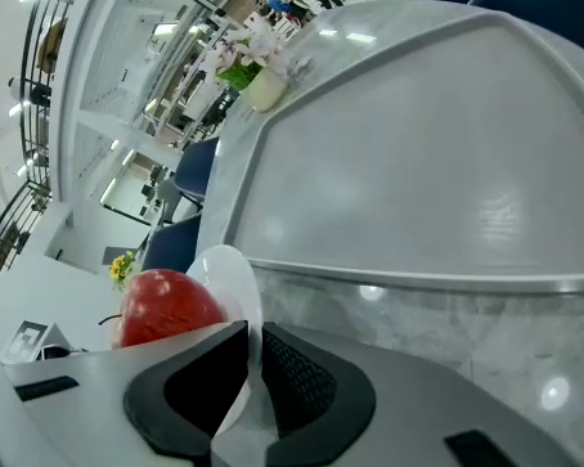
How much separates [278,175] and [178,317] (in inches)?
8.43

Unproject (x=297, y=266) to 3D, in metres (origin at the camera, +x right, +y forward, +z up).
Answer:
(0.005, 0.161, -0.028)

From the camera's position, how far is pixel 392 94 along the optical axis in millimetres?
171

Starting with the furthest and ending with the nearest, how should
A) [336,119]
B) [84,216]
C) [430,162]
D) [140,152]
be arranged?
[84,216], [140,152], [336,119], [430,162]

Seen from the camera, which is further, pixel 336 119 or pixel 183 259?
pixel 183 259

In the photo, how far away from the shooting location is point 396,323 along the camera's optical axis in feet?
0.399

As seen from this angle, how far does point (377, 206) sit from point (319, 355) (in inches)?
4.73

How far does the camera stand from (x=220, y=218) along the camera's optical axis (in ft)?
1.242

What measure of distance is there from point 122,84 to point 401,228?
2911mm

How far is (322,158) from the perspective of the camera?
0.216 metres

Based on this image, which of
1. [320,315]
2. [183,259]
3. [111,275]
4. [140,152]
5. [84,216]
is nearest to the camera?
[320,315]

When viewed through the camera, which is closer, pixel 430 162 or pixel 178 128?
pixel 430 162

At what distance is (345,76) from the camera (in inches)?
8.69

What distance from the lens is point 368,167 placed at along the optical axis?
0.169 metres

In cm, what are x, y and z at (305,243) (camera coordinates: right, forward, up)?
(1.3, 19.2, -1.0)

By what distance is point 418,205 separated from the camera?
0.426ft

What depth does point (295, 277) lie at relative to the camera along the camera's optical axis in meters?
0.197

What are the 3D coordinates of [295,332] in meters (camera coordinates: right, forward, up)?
(0.003, 0.095, -0.051)

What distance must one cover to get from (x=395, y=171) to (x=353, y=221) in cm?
5.3

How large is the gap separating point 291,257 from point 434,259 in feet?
0.407

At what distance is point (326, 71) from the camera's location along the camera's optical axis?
0.312 meters

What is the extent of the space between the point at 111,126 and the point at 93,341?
111.90 inches

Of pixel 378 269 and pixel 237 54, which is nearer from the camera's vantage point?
pixel 378 269
